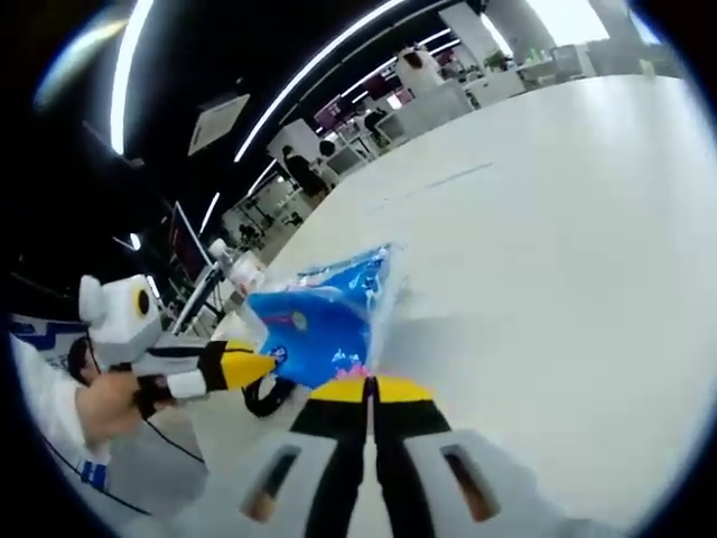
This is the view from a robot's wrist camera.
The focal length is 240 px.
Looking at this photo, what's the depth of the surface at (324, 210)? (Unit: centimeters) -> 84.7 cm
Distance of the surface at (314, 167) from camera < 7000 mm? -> yes
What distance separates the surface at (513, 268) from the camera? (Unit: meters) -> 0.169 m
